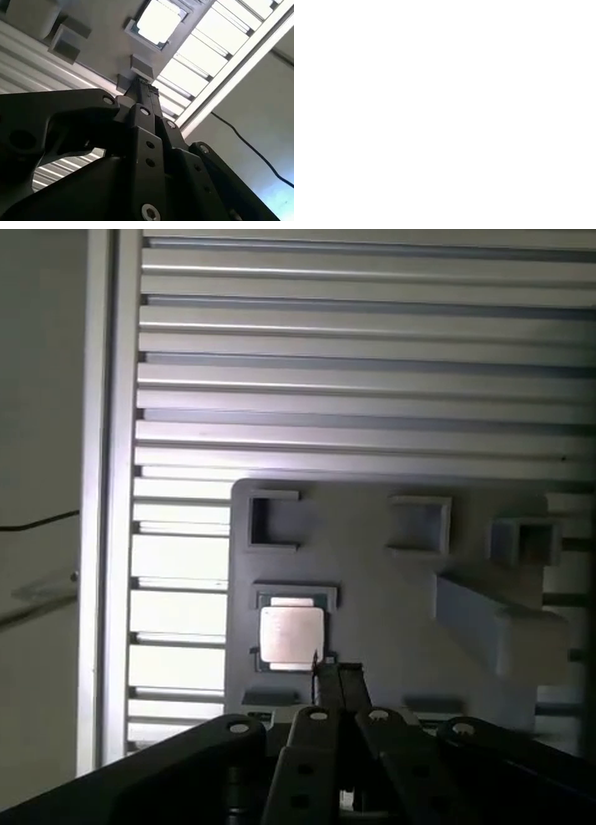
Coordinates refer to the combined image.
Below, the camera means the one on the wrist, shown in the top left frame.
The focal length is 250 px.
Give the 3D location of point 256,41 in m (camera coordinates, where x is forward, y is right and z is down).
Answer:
(0.332, 0.146, -0.092)

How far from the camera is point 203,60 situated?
1.124ft

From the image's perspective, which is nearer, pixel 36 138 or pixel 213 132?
pixel 36 138

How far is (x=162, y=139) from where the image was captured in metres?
0.115

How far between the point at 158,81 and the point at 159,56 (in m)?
0.042

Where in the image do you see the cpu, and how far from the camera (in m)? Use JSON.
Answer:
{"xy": [156, 21], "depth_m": 0.287}

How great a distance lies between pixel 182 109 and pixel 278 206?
197.2 centimetres

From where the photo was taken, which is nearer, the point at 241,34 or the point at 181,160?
the point at 181,160

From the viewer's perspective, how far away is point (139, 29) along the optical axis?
29.4cm

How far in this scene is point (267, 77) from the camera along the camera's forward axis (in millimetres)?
1297

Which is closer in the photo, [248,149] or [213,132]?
[213,132]

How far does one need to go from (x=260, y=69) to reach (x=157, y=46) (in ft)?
3.674

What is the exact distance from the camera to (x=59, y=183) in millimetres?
67

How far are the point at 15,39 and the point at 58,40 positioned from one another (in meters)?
0.084

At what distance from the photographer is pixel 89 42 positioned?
311 mm

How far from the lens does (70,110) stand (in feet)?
0.292

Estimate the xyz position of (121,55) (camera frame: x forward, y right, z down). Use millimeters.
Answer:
(323, -34, -73)

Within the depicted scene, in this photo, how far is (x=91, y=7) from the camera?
28.7 cm
